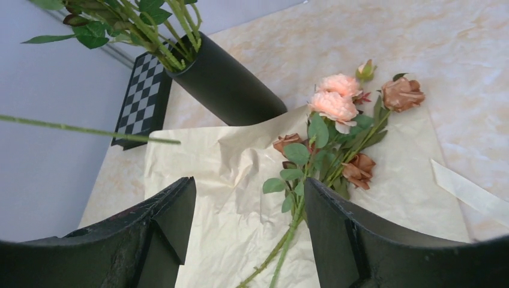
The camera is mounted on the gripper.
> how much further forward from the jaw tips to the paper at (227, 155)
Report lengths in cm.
19.9 cm
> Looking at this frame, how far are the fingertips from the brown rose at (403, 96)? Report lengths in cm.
27.0 cm
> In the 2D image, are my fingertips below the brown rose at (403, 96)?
yes
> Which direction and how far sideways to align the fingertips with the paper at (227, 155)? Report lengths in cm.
4.3 cm to the left
